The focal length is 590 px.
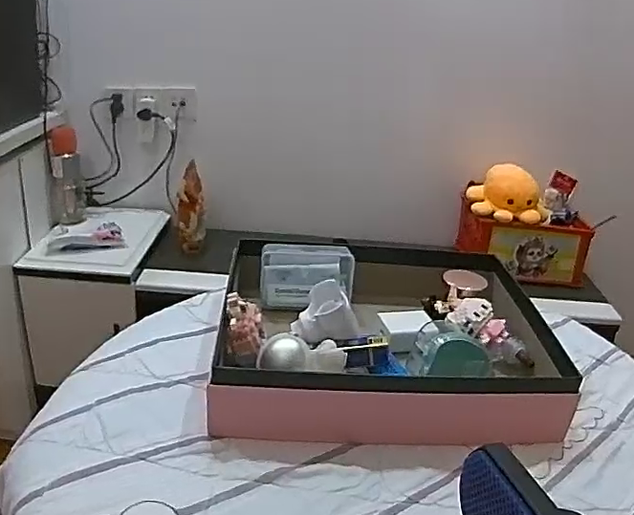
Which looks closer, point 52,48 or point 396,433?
point 396,433

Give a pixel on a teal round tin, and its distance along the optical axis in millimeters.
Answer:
(456, 357), 461 millimeters

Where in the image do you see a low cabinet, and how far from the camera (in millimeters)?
(600,298), 1419 millimeters

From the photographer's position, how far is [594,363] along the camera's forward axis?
1.758ft

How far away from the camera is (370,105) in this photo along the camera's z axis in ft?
4.969

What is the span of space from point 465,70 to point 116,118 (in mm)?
946

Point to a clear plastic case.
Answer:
(308, 274)

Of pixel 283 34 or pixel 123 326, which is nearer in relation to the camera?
pixel 123 326

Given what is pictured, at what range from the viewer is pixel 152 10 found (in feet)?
4.599

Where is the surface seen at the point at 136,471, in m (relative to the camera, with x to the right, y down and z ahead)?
(-0.117, 0.144, 0.361)

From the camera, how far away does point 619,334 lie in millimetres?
1779

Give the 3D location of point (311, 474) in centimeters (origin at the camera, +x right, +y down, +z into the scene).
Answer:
(-0.1, 14.6, 38.0)

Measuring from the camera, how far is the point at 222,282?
132.2cm

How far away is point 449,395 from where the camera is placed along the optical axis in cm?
40.6

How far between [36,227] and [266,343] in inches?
44.91

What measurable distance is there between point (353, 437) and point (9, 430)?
1209 mm

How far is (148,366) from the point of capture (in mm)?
473

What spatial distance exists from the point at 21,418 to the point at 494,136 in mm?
1461

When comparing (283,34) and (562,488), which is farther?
(283,34)

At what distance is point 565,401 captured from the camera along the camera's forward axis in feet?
1.361

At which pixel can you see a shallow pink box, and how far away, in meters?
(394, 415), 0.410 meters

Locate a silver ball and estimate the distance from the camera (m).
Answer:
(286, 353), 0.446 m
